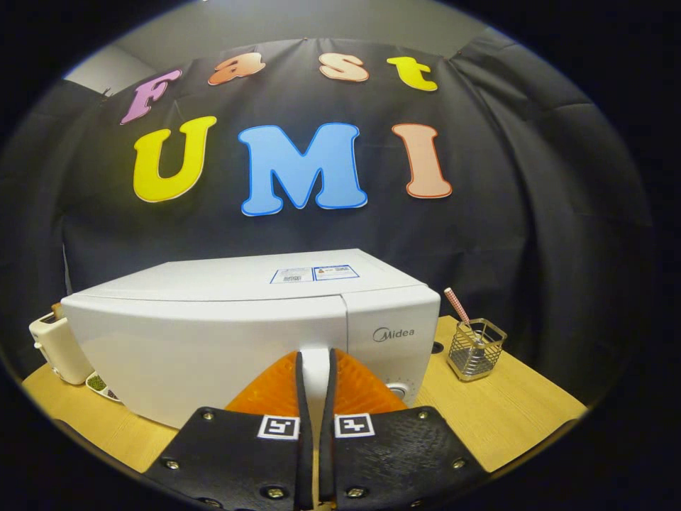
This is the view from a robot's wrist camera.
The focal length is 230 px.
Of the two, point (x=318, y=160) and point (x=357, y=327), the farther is point (x=318, y=160).
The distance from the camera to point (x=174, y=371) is 0.128 m.
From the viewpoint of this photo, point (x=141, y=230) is 0.508 m away.
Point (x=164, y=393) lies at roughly 0.129 m from the camera.
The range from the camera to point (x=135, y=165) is 0.479 m.
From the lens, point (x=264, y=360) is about 0.136 m away.
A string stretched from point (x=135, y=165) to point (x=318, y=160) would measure 0.617 m.
